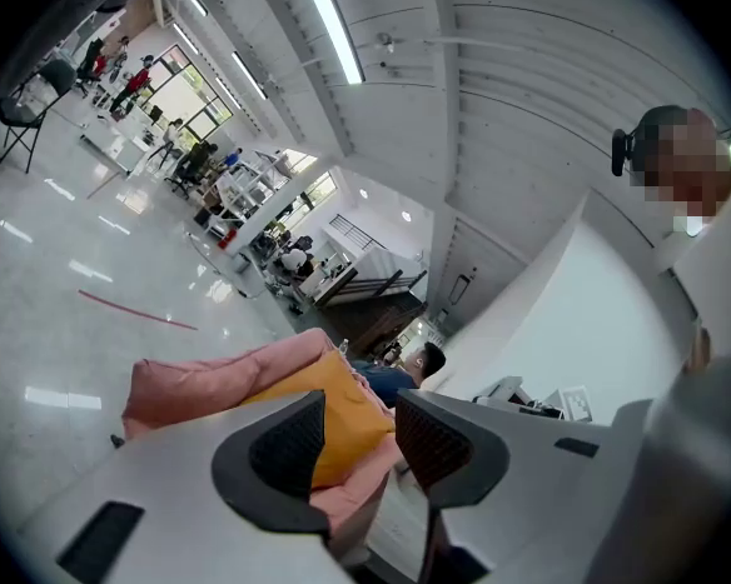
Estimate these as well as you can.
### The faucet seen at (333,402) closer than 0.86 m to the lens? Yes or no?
This photo doesn't show any faucet.

### Point to the pink chair.
(198,377)

### Give the pixel coordinates of a cushion.
(343,414)

